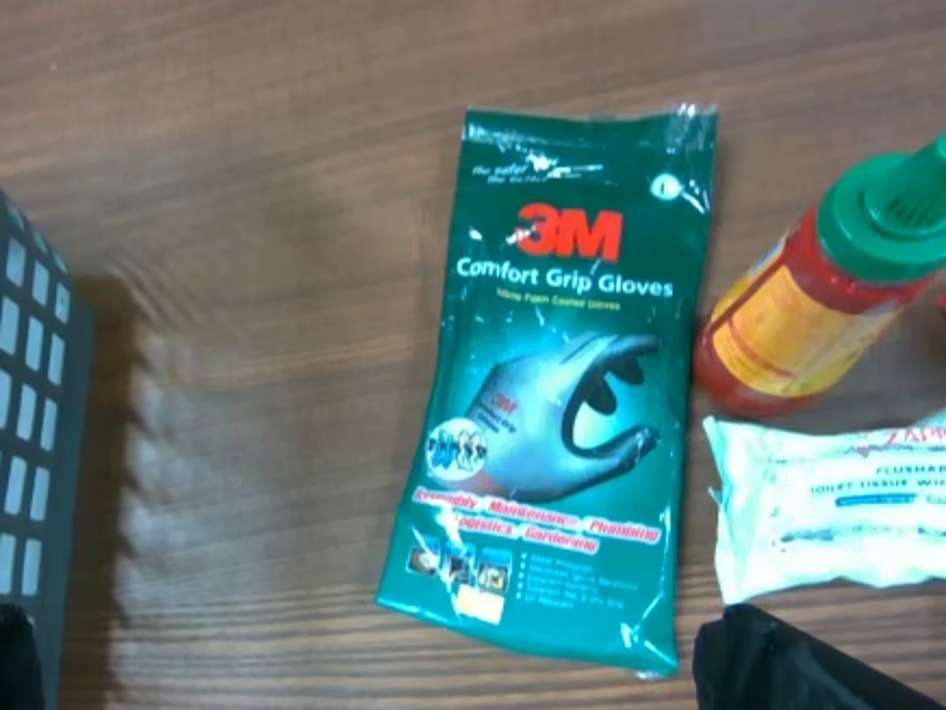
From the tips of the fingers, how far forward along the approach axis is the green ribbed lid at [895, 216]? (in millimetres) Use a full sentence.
The forward offset of the green ribbed lid at [895, 216] from the gripper's fingertips along the gripper's axis is 144 mm.

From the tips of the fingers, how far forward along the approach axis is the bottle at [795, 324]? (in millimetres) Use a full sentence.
The forward offset of the bottle at [795, 324] from the gripper's fingertips along the gripper's axis is 177 mm.

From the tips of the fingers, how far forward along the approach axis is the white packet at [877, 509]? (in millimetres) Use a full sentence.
The forward offset of the white packet at [877, 509] from the gripper's fingertips along the gripper's axis is 175 mm.

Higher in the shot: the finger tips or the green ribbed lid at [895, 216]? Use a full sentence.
The green ribbed lid at [895, 216] is higher in the shot.

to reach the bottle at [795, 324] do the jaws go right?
yep

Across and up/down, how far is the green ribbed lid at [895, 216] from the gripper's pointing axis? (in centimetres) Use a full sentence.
Move the gripper 15.7 cm to the right and 2.7 cm up.

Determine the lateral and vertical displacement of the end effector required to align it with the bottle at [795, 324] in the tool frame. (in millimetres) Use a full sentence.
Move the gripper 156 mm to the right and 21 mm down.

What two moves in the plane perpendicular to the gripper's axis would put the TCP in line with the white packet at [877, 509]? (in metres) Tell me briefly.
Move 0.212 m to the right and 0.103 m down.

